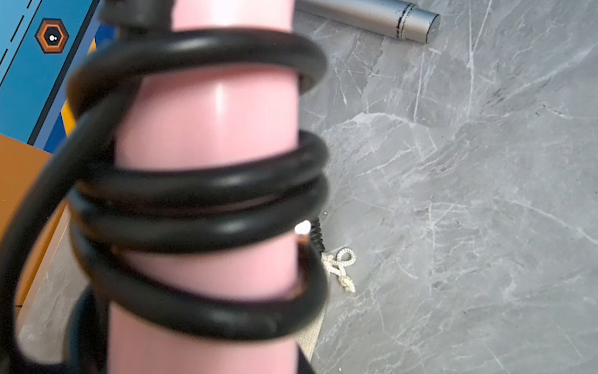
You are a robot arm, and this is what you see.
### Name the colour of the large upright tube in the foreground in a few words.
Light pink

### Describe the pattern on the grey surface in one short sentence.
It has pale, marble-like veins running across it.

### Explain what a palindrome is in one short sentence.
A palindrome is a word or phrase that reads the same forwards and backwards.

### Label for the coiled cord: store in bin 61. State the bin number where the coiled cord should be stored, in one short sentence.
The coiled cord should be stored in bin 61.

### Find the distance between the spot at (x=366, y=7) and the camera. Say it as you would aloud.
fifteen inches

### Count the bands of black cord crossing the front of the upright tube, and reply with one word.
Four

